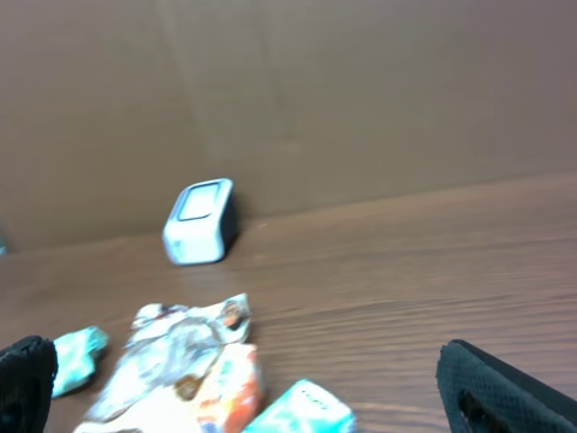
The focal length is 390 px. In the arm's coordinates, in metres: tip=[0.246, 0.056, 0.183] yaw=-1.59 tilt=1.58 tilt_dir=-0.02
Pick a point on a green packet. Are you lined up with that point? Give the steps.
Green packet: at (309, 410)
Going straight down, the gripper lands: below the picture
Offset right in the picture ≈ -0.011 m
Offset up in the picture ≈ 0.122 m
Picture right, in the arm's axes = (cos(yaw), sin(yaw)) = (cos(-1.59), sin(-1.59)) = (-0.019, -1.000)
Picture up, in the arm's axes = (-sin(yaw), cos(yaw)) = (1.000, -0.019)
Move = offset right × picture right + offset up × picture up = -0.011 × (-0.019, -1.000) + 0.122 × (1.000, -0.019) = (0.122, 0.009) m
Goal = tip + move = (0.246, 0.056) + (0.122, 0.009) = (0.368, 0.065) m
Length of the move = √(0.122² + 0.009²) = 0.122 m
Lined up (within 0.02 m)? 0.122 ≥ 0.02, so no
